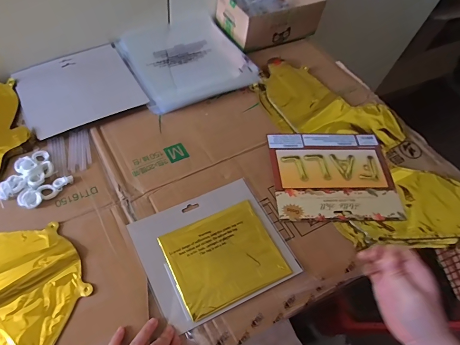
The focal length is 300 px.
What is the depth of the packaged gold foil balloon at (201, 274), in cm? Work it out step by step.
Opposite edges: (148, 282), (270, 220)
Physical size ≈ 19.2 cm
Apparent size = √((270 − 148)² + (282 − 220)²) = 137 px
Distance = focal length × physical size ÷ apparent size = 300 × 19.2 ÷ 137 = 42.0 cm
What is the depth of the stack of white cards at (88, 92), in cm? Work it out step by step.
Opposite edges: (21, 113), (133, 75)
Physical size ≈ 21.2 cm
Apparent size = √((133 − 21)² + (113 − 75)²) = 118 px
Distance = focal length × physical size ÷ apparent size = 300 × 21.2 ÷ 118 = 53.9 cm
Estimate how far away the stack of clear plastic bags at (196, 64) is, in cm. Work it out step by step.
Opposite edges: (115, 42), (259, 79)
Physical size ≈ 28.9 cm
Apparent size = √((259 − 115)² + (79 − 42)²) = 149 px
Distance = focal length × physical size ÷ apparent size = 300 × 28.9 ÷ 149 = 58.2 cm
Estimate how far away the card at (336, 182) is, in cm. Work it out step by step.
Opposite edges: (275, 177), (391, 176)
Physical size ≈ 18.7 cm
Apparent size = √((391 − 275)² + (177 − 176)²) = 116 px
Distance = focal length × physical size ÷ apparent size = 300 × 18.7 ÷ 116 = 48.4 cm
